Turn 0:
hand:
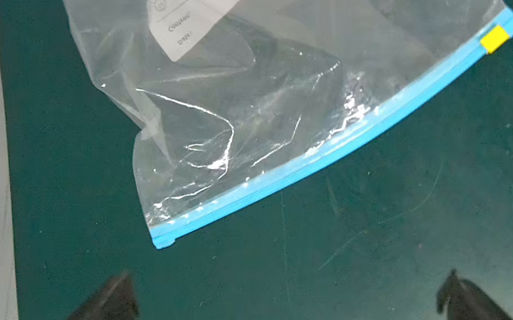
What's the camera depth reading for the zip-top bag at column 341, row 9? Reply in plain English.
That's 23.7 cm.
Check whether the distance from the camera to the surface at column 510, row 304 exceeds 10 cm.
Yes
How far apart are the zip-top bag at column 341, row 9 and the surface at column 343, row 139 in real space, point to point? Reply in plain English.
I'd say 8.2 cm.
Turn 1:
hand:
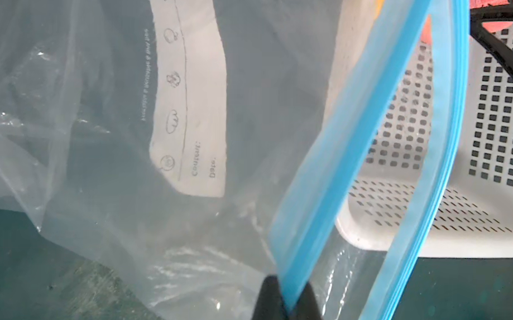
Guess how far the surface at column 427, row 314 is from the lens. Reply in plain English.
45.5 cm or so.
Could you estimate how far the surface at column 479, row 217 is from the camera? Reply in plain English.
36.2 cm from the camera.
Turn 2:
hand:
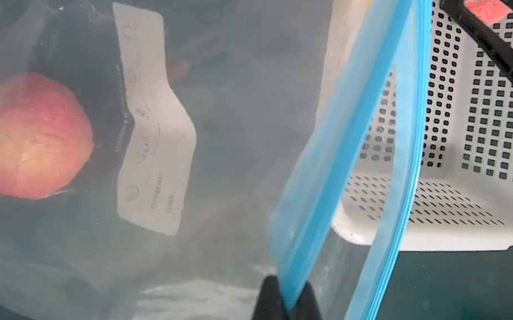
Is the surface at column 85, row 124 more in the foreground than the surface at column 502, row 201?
Yes
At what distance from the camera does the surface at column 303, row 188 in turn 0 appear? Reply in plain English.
Around 26.0 cm.
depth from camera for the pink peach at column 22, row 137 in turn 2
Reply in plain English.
Somewhere near 28.7 cm.
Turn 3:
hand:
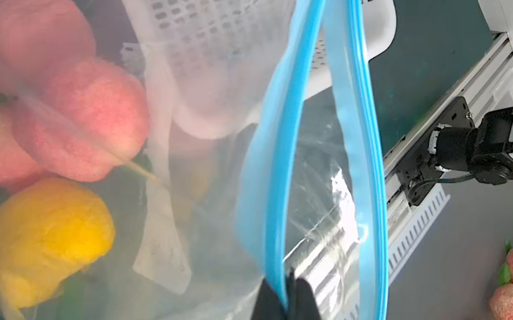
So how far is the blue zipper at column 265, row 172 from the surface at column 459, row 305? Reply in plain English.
approx 68.0 cm
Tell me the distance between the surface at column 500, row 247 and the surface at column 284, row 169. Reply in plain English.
I'd say 77.3 cm.
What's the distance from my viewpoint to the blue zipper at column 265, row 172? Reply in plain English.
Around 9.3 cm.
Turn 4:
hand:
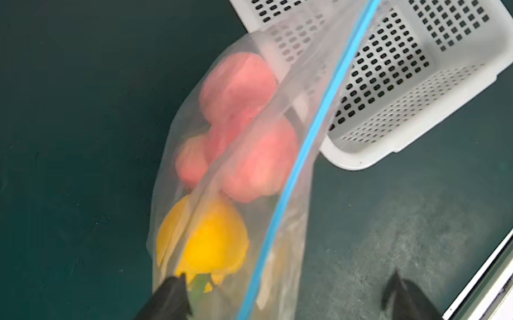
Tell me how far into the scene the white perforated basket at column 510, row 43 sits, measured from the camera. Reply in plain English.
It's roughly 36.3 cm from the lens.
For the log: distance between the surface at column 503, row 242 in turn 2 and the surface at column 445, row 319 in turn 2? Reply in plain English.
It comes to 18.1 cm.
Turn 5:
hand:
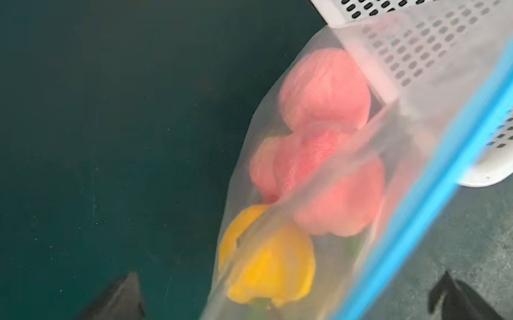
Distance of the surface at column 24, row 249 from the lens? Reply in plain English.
41.9 cm or so.
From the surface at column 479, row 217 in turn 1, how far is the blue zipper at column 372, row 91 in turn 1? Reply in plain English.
Roughly 34.1 cm in a straight line.
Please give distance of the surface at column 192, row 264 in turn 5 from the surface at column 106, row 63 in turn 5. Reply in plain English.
Roughly 21.9 cm.
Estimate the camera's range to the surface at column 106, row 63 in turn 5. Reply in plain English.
I'd say 41.5 cm.
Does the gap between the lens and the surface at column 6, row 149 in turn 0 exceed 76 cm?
No
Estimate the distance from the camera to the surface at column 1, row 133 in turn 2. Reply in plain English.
28.3 cm, roughly.
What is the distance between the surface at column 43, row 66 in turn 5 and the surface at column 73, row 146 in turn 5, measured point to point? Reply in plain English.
Approximately 9.3 cm.
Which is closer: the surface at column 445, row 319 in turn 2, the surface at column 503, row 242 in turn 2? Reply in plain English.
The surface at column 503, row 242 in turn 2 is closest.
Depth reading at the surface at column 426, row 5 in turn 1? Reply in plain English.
Around 8.0 cm.
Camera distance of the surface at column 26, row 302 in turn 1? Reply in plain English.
The camera is 32.1 cm from the surface at column 26, row 302 in turn 1.
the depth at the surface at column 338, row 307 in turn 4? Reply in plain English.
It's about 43.0 cm away.
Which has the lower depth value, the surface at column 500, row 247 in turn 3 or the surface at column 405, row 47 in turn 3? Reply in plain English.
The closer one is the surface at column 405, row 47 in turn 3.
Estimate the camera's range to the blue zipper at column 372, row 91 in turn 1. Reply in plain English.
It's roughly 8.8 cm from the lens.
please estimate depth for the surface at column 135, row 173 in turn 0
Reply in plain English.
It's roughly 29.8 cm from the lens.
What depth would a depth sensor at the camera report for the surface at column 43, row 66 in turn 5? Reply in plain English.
Roughly 42.5 cm.
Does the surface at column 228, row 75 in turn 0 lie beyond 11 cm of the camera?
Yes
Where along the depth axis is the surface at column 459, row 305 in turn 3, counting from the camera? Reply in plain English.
That's 64.1 cm.
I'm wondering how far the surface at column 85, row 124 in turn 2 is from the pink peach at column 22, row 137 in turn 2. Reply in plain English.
About 4.1 cm, straight-line.
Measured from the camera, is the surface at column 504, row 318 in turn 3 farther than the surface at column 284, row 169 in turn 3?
Yes
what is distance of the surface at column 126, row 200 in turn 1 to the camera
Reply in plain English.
32.6 cm or so.
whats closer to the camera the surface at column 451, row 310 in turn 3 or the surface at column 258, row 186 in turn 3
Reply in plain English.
It looks like the surface at column 258, row 186 in turn 3 is nearer.
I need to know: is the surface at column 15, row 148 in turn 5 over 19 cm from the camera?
Yes
